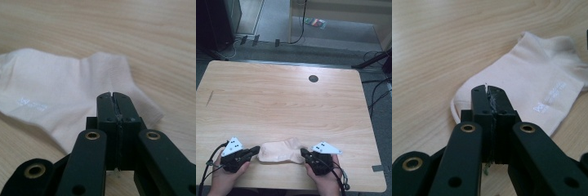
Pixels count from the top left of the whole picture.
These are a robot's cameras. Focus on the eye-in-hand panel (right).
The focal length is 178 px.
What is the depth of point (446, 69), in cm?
16.8
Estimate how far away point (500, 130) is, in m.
0.08
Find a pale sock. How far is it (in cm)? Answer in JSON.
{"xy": [536, 86], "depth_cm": 17.3}
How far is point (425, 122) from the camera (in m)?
0.13
